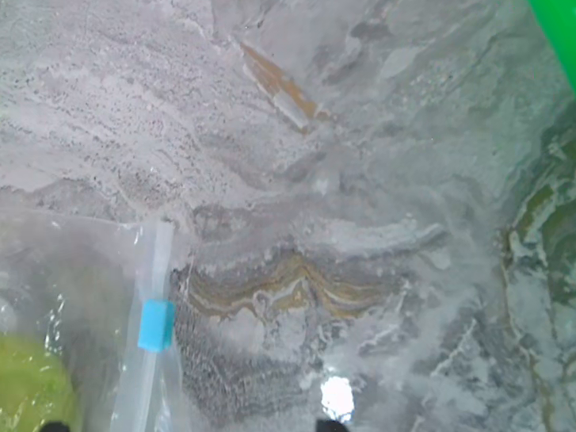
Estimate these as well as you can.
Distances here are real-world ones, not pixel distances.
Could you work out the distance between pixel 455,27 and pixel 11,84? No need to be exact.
Around 23 cm.
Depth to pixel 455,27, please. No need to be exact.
22 cm from the camera.
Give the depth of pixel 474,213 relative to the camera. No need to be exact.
Estimated at 21 cm.
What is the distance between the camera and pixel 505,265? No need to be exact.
20 cm, roughly.
